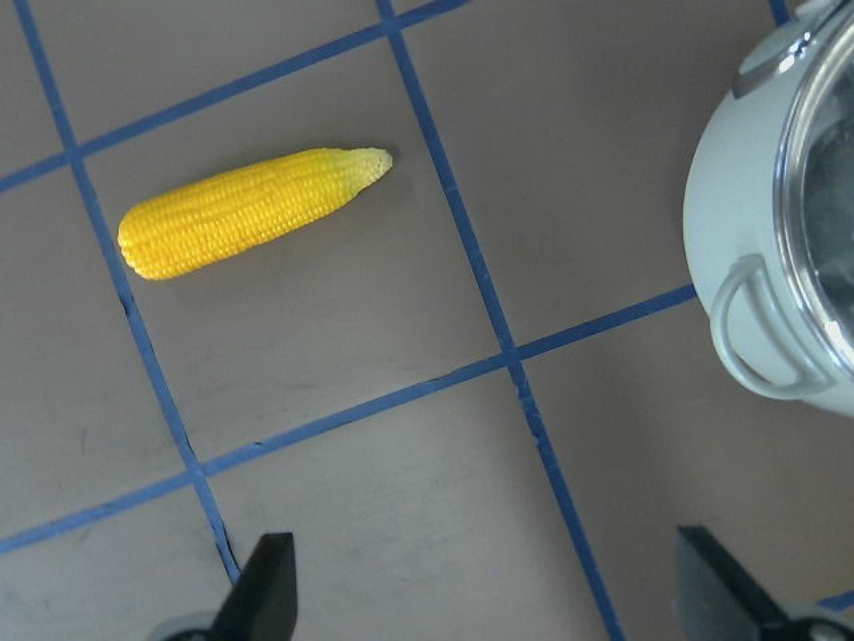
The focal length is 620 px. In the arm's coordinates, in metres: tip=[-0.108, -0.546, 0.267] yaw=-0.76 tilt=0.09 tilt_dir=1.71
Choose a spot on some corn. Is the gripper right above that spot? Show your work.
Corn: at (248, 214)
Spot straight below the gripper: (476, 386)
Error right in the image ≈ -0.142 m
Error up in the image ≈ 0.115 m
Image right, in the arm's axes = (cos(yaw), sin(yaw)) = (cos(-0.76), sin(-0.76)) = (0.725, -0.689)
Image up, in the arm's axes = (-sin(yaw), cos(yaw)) = (0.689, 0.725)
Move = error right × image right + error up × image up = -0.142 × (0.725, -0.689) + 0.115 × (0.689, 0.725) = (-0.024, 0.181) m
New position = tip + move = (-0.108, -0.546) + (-0.024, 0.181) = (-0.132, -0.365) m
Length of the move = √((-0.024)² + 0.181²) = 0.183 m
Lined up (within 0.02 m)? 0.183 ≥ 0.02, so no
